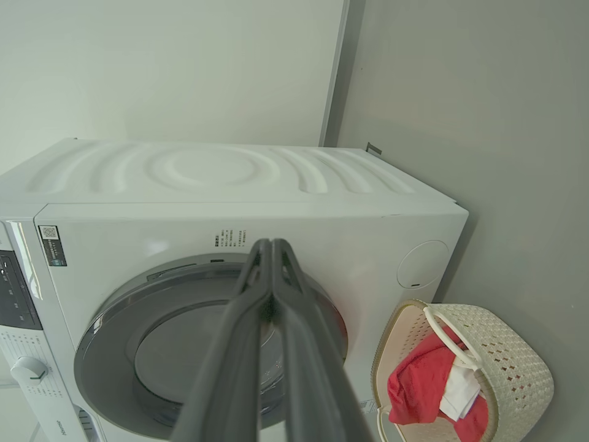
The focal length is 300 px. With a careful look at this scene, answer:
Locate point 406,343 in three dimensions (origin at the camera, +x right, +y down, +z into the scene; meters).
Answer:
(0.195, 0.214, 0.532)

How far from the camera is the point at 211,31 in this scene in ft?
2.58

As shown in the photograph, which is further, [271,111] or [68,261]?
[271,111]

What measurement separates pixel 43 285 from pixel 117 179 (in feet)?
0.66

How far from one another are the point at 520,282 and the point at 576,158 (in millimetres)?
186

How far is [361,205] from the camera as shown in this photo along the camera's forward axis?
48.5 cm

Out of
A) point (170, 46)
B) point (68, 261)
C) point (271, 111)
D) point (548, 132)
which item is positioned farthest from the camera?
point (271, 111)

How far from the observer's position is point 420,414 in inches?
18.08

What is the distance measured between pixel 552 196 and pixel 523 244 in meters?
0.08

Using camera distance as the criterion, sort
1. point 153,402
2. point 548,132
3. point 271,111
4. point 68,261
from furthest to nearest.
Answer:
point 271,111 > point 153,402 > point 548,132 > point 68,261

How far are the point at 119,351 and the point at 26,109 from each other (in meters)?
0.78

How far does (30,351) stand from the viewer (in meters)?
0.42

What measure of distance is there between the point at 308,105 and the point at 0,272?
834 mm

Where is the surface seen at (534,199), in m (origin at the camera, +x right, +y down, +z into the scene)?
(0.354, -0.032, 0.477)

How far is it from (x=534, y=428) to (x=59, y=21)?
1257mm

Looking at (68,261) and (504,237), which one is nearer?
(68,261)

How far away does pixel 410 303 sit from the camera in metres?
0.48

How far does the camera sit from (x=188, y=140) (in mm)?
890

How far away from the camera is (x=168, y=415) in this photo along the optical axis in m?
0.55

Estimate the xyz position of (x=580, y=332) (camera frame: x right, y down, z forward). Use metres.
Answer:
(0.359, 0.140, 0.390)

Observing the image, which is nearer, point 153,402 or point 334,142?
point 153,402

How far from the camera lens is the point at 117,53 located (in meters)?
0.76

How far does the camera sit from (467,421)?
0.43m
